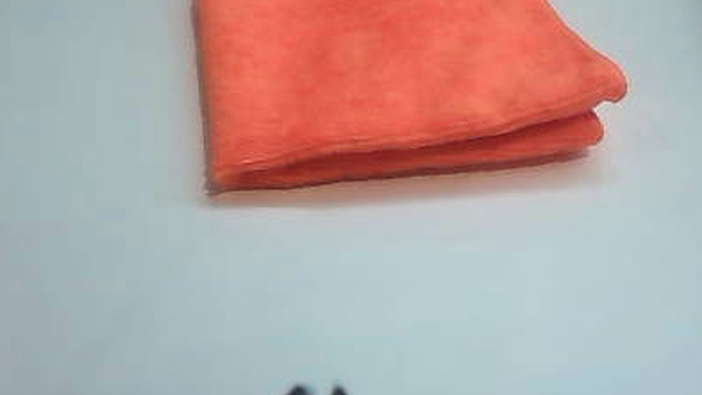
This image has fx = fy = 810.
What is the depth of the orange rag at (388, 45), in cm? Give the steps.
True size ≈ 14.8 cm
Edge pixels: (201, 61), (571, 30)
Apparent size = sqrt((571 - 201)^2 + (61 - 30)^2) = 371 px
Distance from the camera = focal length * true size / apparent size = 810 * 14.8 / 371 = 32.3 cm
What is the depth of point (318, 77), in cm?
30.4
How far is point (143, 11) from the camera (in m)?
0.360
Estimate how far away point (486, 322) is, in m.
0.245
